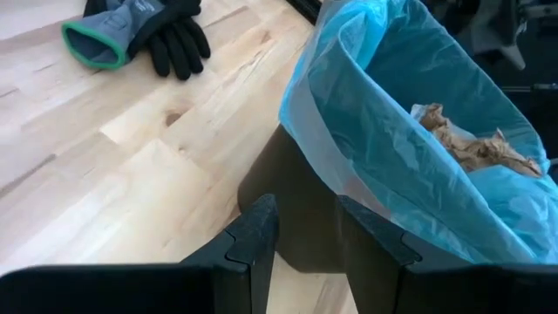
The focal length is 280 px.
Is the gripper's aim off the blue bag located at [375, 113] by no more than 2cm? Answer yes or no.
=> No
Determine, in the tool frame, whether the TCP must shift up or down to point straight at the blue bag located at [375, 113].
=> up
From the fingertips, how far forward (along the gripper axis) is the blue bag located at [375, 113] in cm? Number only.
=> 5.3
